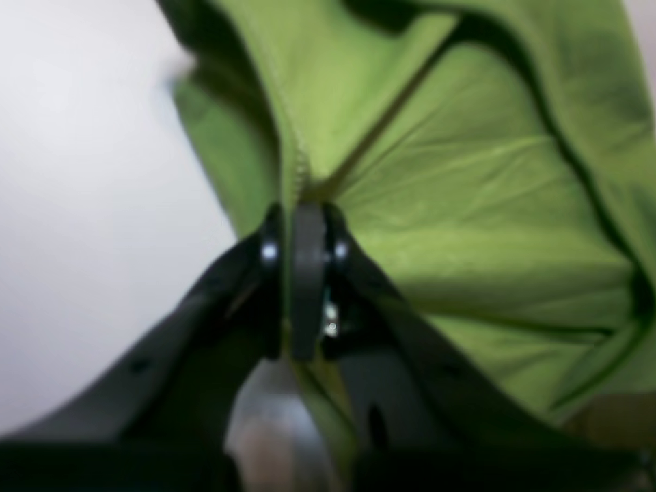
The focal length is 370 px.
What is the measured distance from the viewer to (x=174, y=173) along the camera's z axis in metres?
0.138

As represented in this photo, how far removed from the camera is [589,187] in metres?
0.208

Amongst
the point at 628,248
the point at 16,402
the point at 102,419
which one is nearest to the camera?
the point at 102,419

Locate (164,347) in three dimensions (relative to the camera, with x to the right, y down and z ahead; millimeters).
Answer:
(-29, 18, 64)

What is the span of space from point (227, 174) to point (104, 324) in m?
0.071

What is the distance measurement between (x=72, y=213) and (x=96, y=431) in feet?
0.344

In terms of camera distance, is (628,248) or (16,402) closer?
(16,402)

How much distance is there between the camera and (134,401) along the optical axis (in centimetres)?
5.2

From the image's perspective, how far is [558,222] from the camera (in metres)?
0.201

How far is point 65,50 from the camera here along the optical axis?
0.124m

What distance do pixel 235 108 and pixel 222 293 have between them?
0.270 ft

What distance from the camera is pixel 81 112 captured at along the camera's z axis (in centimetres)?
12.6

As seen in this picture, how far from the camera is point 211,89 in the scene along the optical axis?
135mm

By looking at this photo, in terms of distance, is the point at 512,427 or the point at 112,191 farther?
the point at 112,191

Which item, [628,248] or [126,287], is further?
[628,248]

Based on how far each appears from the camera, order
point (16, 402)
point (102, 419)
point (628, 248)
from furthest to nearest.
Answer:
point (628, 248) > point (16, 402) > point (102, 419)

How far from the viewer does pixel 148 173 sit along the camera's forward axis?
0.441 ft

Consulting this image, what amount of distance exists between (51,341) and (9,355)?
0.53 inches

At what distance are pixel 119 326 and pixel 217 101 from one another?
0.297ft

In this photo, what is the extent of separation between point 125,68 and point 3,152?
51 mm

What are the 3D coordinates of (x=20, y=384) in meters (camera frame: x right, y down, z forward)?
(-0.106, 0.048, 0.117)

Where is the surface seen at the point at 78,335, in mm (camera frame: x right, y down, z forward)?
(-89, 32, 124)

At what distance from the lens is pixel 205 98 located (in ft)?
0.444
